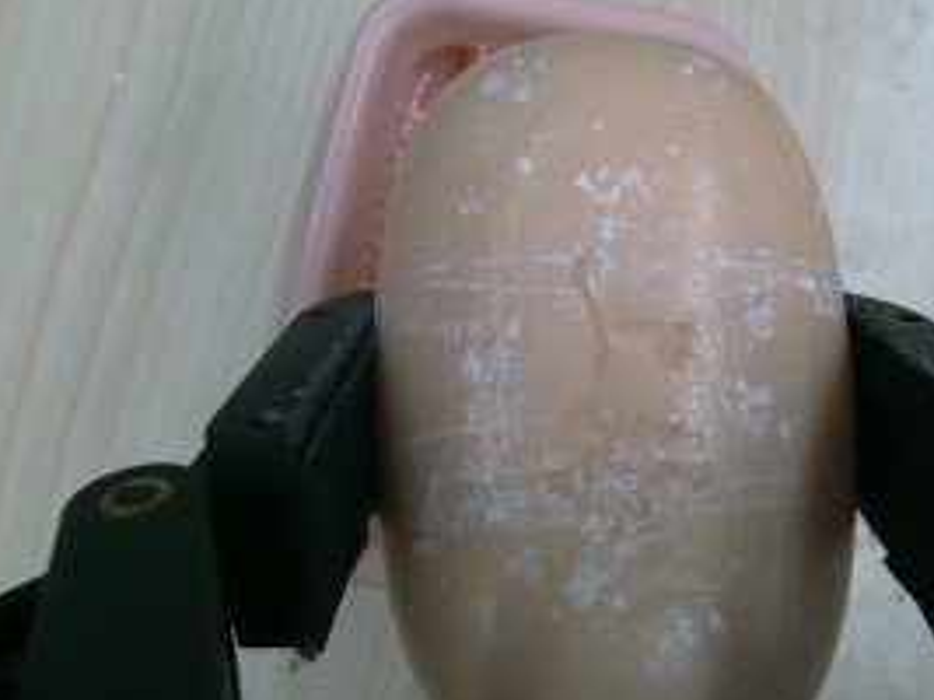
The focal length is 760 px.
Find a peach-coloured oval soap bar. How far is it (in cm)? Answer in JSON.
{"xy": [617, 379], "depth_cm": 7.3}
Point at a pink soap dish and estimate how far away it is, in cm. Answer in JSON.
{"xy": [449, 19], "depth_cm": 15.9}
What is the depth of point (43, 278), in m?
0.185
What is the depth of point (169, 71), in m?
0.188
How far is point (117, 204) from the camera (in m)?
0.186
